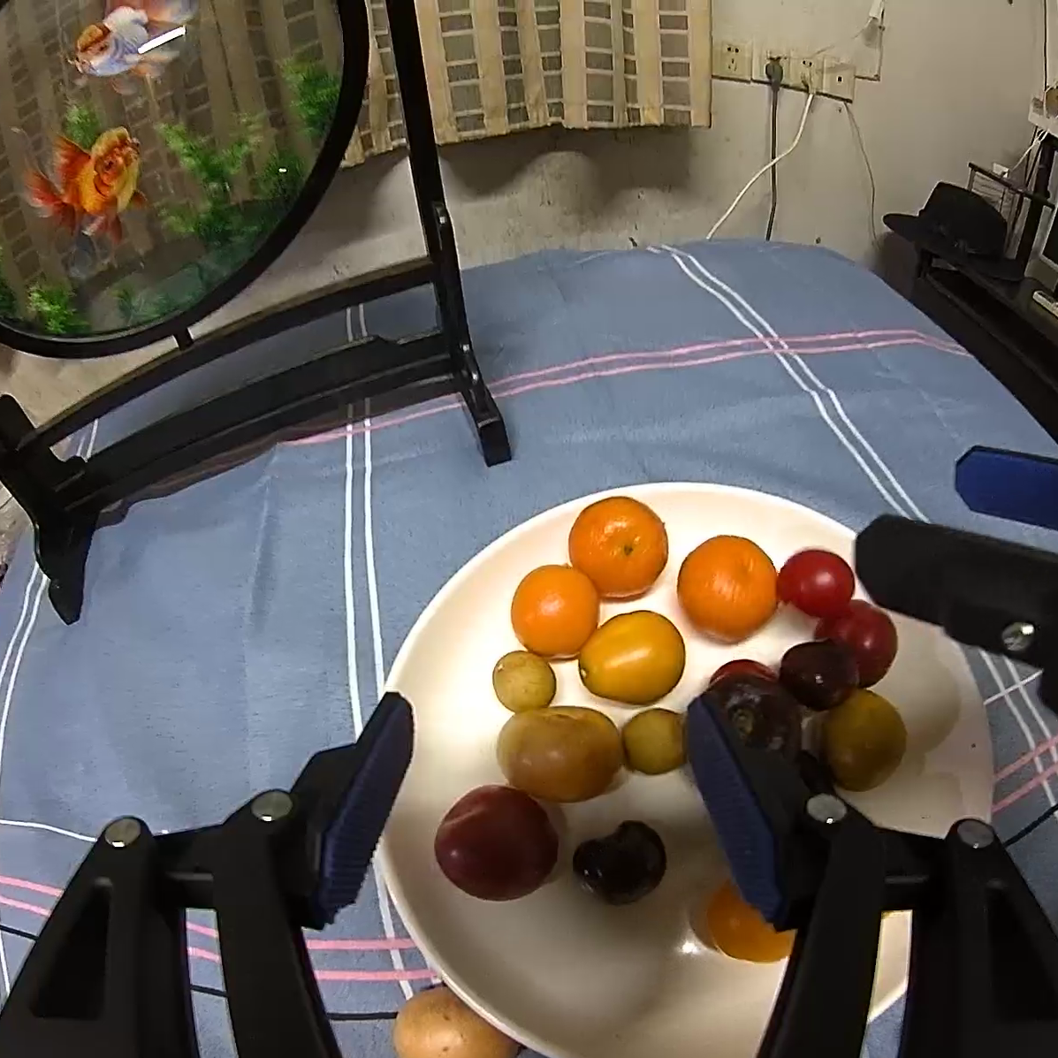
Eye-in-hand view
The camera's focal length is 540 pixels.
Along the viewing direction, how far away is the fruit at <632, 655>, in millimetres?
Estimated at 198 millimetres.

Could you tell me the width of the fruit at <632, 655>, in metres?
Best guess: 0.042 metres.

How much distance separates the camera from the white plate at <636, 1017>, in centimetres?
13.8 centimetres or so.

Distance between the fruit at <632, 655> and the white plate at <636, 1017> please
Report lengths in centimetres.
Somewhere around 13.9 centimetres.

